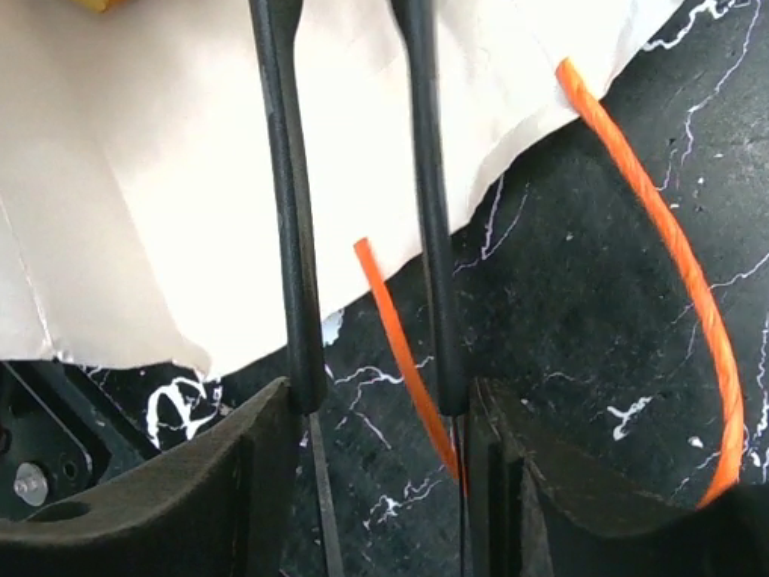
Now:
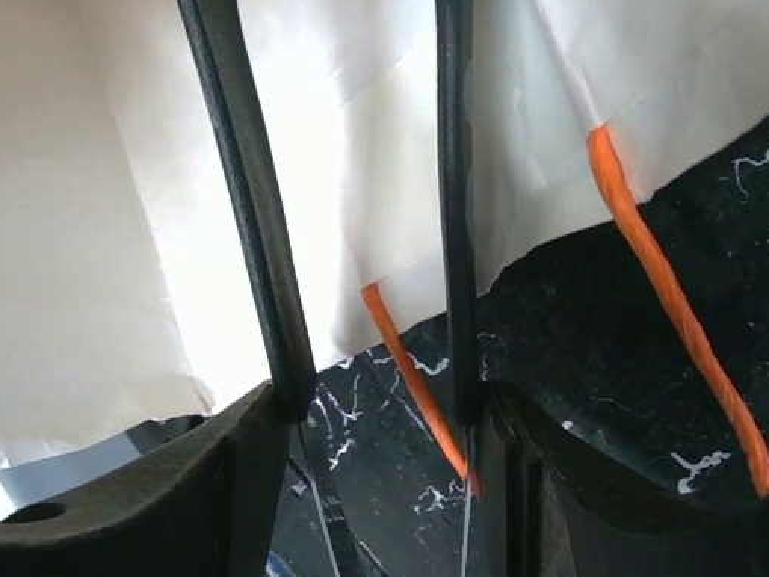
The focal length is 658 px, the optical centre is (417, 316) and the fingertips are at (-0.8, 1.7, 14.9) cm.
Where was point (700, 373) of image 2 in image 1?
[627, 340]
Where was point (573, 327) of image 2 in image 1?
[531, 320]
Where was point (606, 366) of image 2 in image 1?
[556, 346]
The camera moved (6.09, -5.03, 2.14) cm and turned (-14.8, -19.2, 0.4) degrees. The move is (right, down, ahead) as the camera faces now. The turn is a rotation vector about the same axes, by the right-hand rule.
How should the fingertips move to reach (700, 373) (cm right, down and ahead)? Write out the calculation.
In image 1: (627, 340)
Lens distortion: small
Without the rotation = (627, 340) rotated by (14.8, 19.2, -0.4) degrees = (923, 151)
Parallax in x = 923 − 700 = 223 px
Pixels from centre = 923 − 417 = 506 px
Depth = (focal length × move right − pixels from centre × move ahead) ÷ parallax = (658 × 6.09 − 506 × 2.14) ÷ 223 = (4007.22 − 1082.84) ÷ 223 = 2924.38 ÷ 223 = 13.1 cm
Right of the camera = (x − centre x) × depth ÷ focal length = (700 − 417) × 13.1 ÷ 658 = 5.6 cm
Down from the camera = (y − centre y) × depth ÷ focal length = (373 − 316) × 13.1 ÷ 658 = 1.1 cm
Offset = (right, down, depth) − fingertips = (5.6, 1.1, 13.1) − (-0.8, 1.7, 14.9) = (6.4, -0.6, -1.8) cm
Between the fingers? no
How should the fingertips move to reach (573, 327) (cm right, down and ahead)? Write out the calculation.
In image 1: (531, 320)
Lens distortion: small
Without the rotation = (531, 320) rotated by (14.8, 19.2, -0.4) degrees = (792, 132)
Parallax in x = 792 − 573 = 219 px
Pixels from centre = 792 − 417 = 375 px
Depth = (focal length × move right − pixels from centre × move ahead) ÷ parallax = (658 × 6.09 − 375 × 2.14) ÷ 219 = (4007.22 − 802.5) ÷ 219 = 3204.72 ÷ 219 = 14.6 cm
Right of the camera = (x − centre x) × depth ÷ focal length = (573 − 417) × 14.6 ÷ 658 = 3.5 cm
Down from the camera = (y − centre y) × depth ÷ focal length = (327 − 316) × 14.6 ÷ 658 = 0.2 cm
Offset = (right, down, depth) − fingertips = (3.5, 0.2, 14.6) − (-0.8, 1.7, 14.9) = (4.3, -1.5, -0.3) cm
Between the fingers? maybe
